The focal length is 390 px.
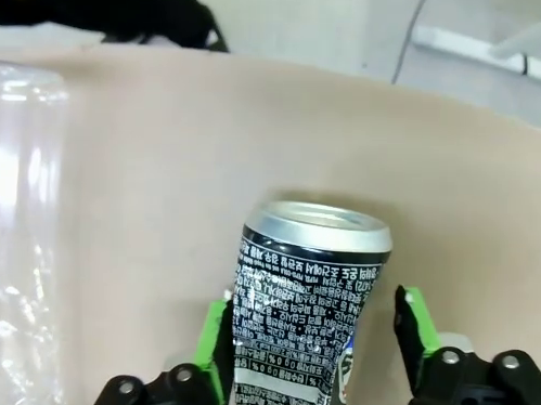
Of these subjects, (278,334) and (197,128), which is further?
(197,128)

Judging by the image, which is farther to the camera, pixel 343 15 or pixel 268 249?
pixel 343 15

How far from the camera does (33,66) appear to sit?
148mm

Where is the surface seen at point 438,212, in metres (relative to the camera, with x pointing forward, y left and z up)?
(0.146, -0.066, -0.004)

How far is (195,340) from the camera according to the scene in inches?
6.26

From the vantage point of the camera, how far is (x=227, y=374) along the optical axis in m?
0.121

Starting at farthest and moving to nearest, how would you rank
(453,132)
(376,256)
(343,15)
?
(343,15)
(453,132)
(376,256)

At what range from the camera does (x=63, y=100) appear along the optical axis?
149 mm

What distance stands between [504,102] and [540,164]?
1.024m

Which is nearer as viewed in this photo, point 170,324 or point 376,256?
point 376,256

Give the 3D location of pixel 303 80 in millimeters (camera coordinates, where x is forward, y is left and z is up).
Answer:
(145, -12, 47)

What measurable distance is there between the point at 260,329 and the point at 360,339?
55 millimetres

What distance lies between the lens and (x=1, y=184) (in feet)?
0.511

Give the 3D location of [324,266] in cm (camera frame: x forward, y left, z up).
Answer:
(11.4, -1.6, -1.9)

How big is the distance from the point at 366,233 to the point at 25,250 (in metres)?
0.150

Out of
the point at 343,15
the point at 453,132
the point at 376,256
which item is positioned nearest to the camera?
the point at 376,256

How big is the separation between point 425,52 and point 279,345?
3.474 ft

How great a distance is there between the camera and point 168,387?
0.097m

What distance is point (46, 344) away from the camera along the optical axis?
0.164m

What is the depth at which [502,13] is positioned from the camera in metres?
0.939

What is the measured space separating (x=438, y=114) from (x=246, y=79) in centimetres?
7.6

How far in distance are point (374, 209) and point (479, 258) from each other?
0.051m

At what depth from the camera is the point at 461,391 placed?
0.086m
